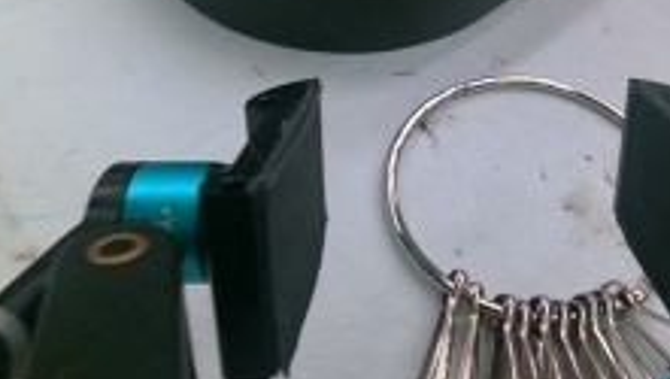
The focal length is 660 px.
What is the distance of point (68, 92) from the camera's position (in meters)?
0.211

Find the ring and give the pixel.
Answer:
(510, 83)

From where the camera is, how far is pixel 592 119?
0.206 meters

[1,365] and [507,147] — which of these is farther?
[507,147]

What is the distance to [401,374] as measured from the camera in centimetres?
16.3

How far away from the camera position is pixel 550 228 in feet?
0.605

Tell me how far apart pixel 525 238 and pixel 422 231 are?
0.029 m

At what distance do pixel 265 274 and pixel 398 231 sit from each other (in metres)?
0.106

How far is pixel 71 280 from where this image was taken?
0.226ft

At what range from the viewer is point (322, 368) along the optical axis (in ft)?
0.540

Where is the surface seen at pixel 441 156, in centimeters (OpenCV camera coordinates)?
(3.3, -1.0, 19.8)

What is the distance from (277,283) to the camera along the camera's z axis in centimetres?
8.3

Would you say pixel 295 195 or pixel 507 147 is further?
pixel 507 147

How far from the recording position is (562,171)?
0.195 m

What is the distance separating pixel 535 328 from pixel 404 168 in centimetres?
6.0

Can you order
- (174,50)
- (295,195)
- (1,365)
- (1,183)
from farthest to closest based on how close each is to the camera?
(174,50) → (1,183) → (295,195) → (1,365)

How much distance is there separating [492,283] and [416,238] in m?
0.024

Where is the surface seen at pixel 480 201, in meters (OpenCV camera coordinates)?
(0.043, 0.004, 0.189)
